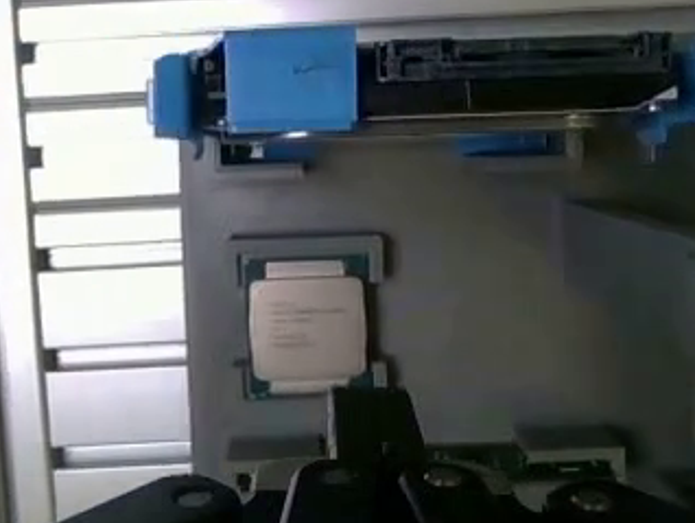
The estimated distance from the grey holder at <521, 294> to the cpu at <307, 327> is 82 mm.
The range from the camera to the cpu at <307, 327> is 314 mm.
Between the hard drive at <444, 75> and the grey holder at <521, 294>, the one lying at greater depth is the grey holder.
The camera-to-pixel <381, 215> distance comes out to 323 mm.
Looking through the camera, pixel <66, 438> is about 340 mm away.
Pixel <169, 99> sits 159 mm from the camera.
